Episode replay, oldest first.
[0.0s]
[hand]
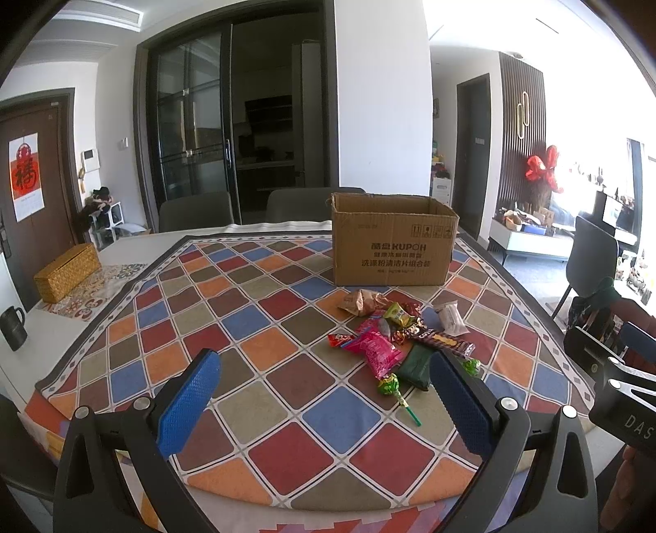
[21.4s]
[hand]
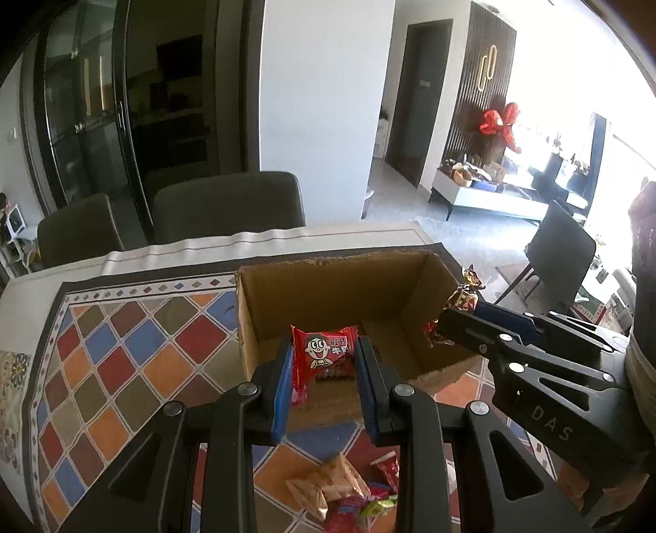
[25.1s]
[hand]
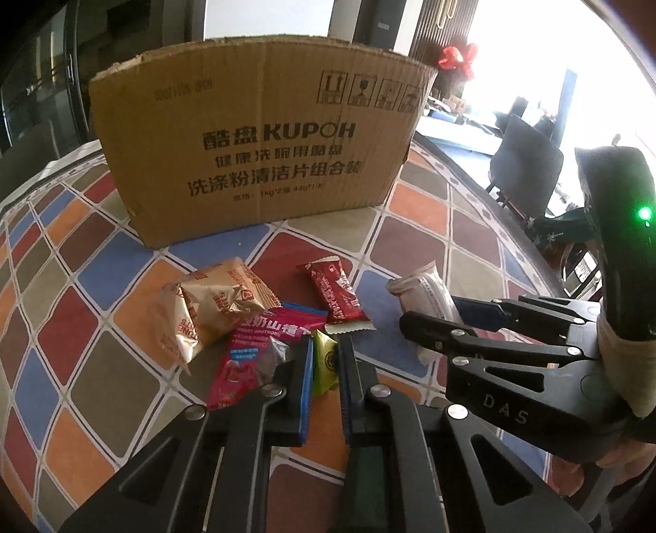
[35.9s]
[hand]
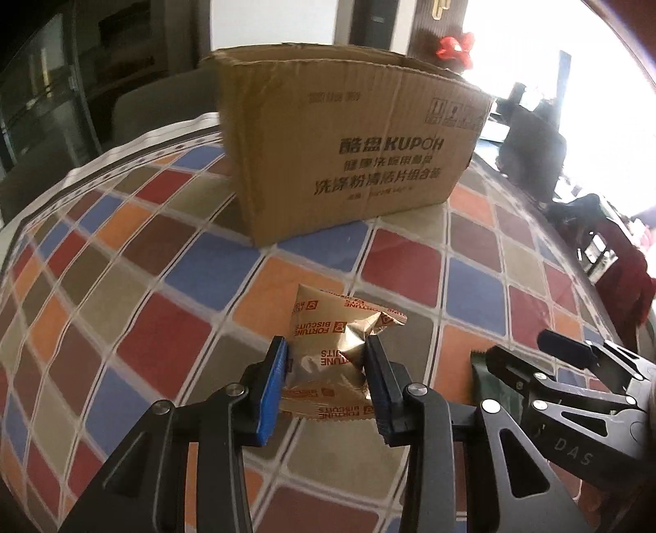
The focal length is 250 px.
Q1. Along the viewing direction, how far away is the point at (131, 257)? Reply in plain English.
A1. The camera is 0.19 m from the point at (131, 257).

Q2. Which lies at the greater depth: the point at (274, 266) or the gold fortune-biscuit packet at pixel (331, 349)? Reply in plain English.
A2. I think the point at (274, 266).

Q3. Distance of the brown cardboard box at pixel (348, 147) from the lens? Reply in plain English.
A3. About 0.16 m from the camera.

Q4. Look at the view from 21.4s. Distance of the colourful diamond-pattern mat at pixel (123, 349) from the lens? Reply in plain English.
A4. It's about 0.31 m away.

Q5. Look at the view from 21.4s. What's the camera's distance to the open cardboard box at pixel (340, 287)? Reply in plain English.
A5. Roughly 0.30 m.

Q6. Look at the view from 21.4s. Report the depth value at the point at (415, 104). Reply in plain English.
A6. Roughly 2.45 m from the viewpoint.

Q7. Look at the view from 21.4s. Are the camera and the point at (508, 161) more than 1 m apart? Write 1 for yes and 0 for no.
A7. 1

